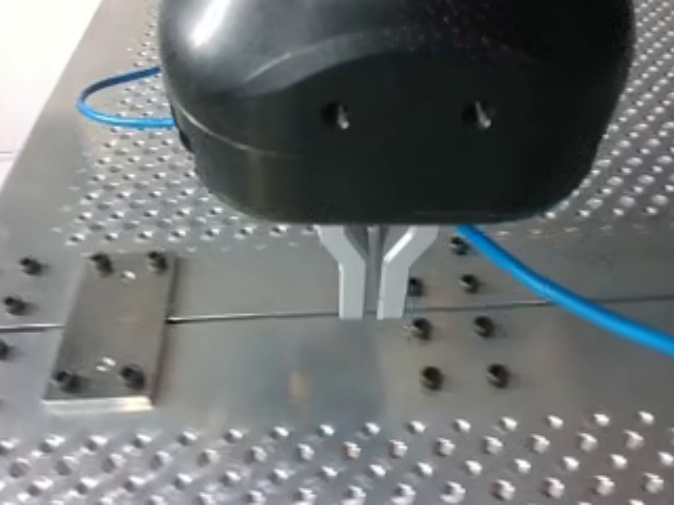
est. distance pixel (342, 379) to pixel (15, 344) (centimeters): 16.6
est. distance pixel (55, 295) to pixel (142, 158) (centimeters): 13.2
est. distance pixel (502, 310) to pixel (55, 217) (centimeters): 27.1
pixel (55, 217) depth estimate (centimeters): 39.3
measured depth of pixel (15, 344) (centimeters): 31.9
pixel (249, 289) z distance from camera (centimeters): 34.4
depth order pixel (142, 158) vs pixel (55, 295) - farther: pixel (142, 158)
